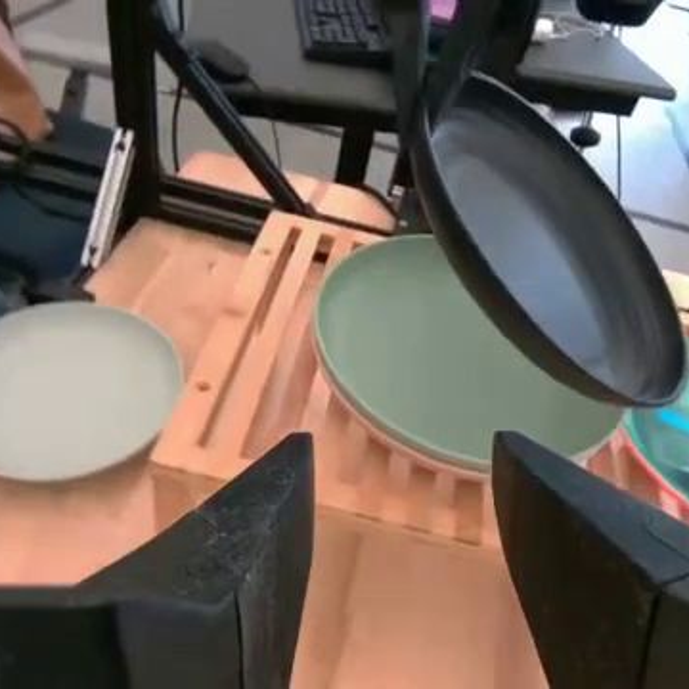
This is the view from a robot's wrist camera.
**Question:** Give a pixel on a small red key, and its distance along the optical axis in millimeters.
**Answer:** not in this picture

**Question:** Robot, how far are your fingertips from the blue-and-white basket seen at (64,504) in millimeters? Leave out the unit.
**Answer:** not found

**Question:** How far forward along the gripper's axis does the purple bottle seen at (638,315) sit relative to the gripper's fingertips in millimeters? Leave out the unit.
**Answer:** not in the image

